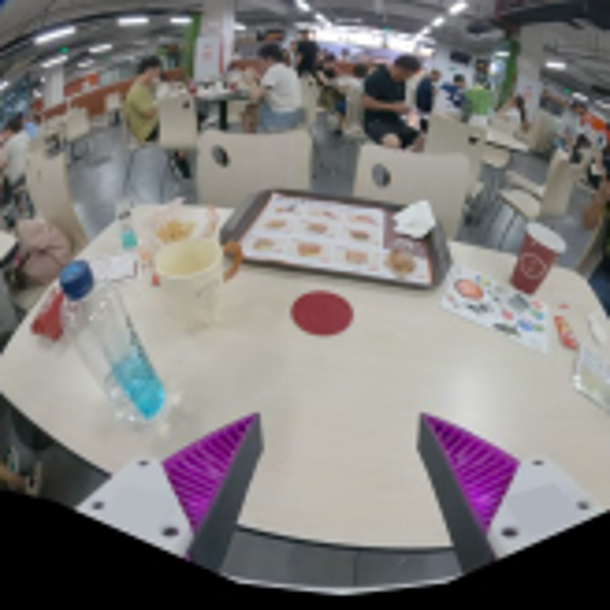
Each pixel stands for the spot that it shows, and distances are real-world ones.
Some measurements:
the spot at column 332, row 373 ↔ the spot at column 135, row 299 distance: 34.2 centimeters
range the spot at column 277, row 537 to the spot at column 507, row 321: 47.9 centimeters
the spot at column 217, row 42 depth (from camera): 482.0 centimeters
